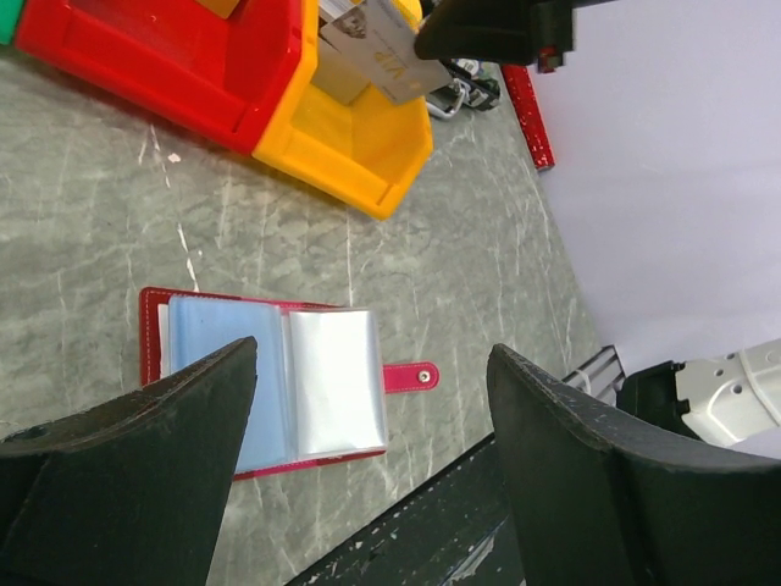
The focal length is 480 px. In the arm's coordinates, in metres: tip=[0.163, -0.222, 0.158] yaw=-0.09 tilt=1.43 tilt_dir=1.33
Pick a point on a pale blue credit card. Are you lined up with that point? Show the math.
Pale blue credit card: pixel (201, 324)
Going straight down, the gripper lands at: (163, 421)
Gap right in the picture ≈ 0.003 m
Gap up in the picture ≈ 0.052 m
Picture right, in the arm's axes = (cos(yaw), sin(yaw)) = (cos(-0.09), sin(-0.09)) = (0.996, -0.090)
Picture up, in the arm's axes = (-sin(yaw), cos(yaw)) = (0.090, 0.996)
Move = gap right × picture right + gap up × picture up = 0.003 × (0.996, -0.090) + 0.052 × (0.090, 0.996) = (0.008, 0.052) m
New position = tip + move = (0.163, -0.222) + (0.008, 0.052) = (0.171, -0.170) m
Distance to move = √(0.008² + 0.052²) = 0.053 m
Lined up (within 0.02 m)? 0.053 ≥ 0.02, so no
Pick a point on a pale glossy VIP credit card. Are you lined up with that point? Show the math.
Pale glossy VIP credit card: pixel (372, 36)
Going straight down, the gripper lands at: (163, 421)
Gap right in the picture ≈ 0.035 m
Gap up in the picture ≈ 0.244 m
Picture right, in the arm's axes = (cos(yaw), sin(yaw)) = (cos(-0.09), sin(-0.09)) = (0.996, -0.090)
Picture up, in the arm's axes = (-sin(yaw), cos(yaw)) = (0.090, 0.996)
Move = gap right × picture right + gap up × picture up = 0.035 × (0.996, -0.090) + 0.244 × (0.090, 0.996) = (0.057, 0.240) m
New position = tip + move = (0.163, -0.222) + (0.057, 0.240) = (0.220, 0.018) m
Distance to move = √(0.057² + 0.240²) = 0.247 m
Lined up (within 0.02 m)? 0.247 ≥ 0.02, so no
